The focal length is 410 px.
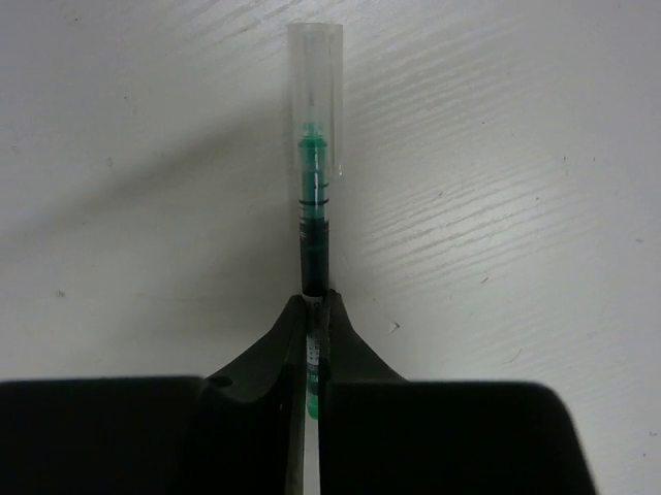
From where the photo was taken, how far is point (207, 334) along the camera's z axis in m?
0.155

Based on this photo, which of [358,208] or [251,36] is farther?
[358,208]

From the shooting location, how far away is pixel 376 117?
0.402 ft

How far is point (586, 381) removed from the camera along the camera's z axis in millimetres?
170

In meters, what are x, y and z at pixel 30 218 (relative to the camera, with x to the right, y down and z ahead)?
(-0.100, -0.011, 0.133)

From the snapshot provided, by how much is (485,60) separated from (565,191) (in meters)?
0.051

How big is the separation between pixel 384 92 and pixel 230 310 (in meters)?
0.092

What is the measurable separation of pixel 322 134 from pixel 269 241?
0.133 feet

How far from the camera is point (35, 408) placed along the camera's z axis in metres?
0.033

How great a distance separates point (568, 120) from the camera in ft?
0.408

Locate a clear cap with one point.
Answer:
(316, 88)

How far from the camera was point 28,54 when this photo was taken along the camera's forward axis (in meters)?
0.113

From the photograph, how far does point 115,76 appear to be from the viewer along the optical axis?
0.116 m

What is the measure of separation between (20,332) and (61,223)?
52mm

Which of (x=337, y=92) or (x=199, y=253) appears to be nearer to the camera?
(x=337, y=92)

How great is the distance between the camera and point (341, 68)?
0.117m

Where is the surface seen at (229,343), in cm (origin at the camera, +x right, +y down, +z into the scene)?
(-3.9, 3.6, 15.7)

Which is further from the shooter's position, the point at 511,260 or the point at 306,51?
the point at 511,260
